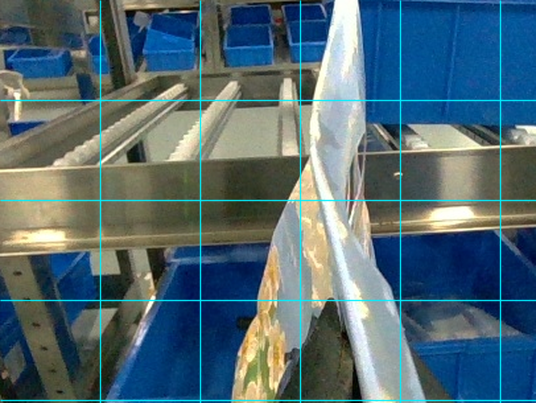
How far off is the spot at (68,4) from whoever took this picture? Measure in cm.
117.0 centimeters
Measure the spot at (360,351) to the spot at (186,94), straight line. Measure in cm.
133.1 centimeters
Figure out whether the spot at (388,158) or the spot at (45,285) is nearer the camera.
The spot at (388,158)
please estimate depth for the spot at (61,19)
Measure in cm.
112.0 centimeters
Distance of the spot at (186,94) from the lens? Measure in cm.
135.8 centimeters
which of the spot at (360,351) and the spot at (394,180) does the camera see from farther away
The spot at (394,180)
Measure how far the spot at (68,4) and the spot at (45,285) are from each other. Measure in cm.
65.1 centimeters
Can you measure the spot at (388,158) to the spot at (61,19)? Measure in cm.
85.2 centimeters
